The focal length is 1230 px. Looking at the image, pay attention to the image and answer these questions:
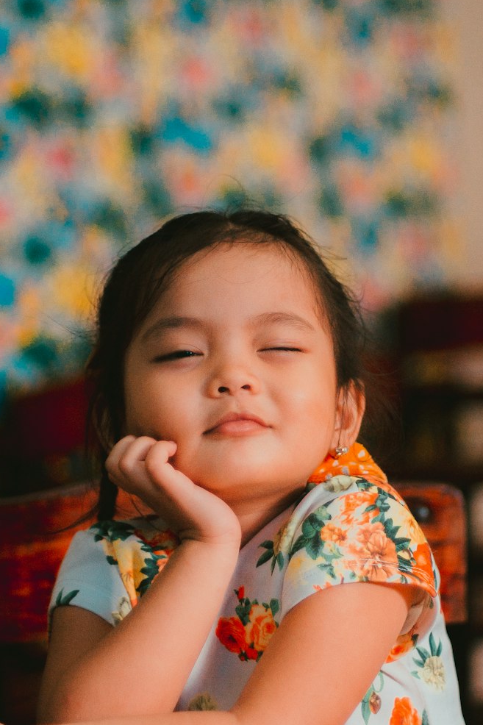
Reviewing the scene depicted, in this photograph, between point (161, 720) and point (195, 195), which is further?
point (195, 195)

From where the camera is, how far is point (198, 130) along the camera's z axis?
2939 millimetres

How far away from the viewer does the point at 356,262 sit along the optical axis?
3.26 meters

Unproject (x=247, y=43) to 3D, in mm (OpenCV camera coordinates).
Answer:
(15, -790, 3039)

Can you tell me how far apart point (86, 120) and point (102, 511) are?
5.74 ft

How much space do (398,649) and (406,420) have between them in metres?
2.34

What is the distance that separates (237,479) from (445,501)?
12.2 inches

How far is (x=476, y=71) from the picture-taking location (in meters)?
3.53

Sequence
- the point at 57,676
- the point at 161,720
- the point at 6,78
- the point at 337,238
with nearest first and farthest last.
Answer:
the point at 161,720
the point at 57,676
the point at 6,78
the point at 337,238

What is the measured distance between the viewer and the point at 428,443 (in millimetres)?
3396

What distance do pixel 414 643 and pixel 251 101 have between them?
2.25 meters

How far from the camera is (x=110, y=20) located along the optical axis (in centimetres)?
278

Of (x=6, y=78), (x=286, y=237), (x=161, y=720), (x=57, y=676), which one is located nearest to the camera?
(x=161, y=720)

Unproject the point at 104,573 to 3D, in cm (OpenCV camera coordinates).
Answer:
(-11, 16, 96)

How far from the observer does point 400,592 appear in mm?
891

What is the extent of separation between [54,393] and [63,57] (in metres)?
0.77

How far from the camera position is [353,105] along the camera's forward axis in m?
3.28

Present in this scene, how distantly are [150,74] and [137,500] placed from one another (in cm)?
182

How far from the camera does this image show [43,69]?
267 cm

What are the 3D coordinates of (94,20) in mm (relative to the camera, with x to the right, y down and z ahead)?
(-331, -768, 2753)

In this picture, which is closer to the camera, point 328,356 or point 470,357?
point 328,356

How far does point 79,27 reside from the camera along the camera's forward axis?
8.94 ft

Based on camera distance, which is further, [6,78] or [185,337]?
[6,78]
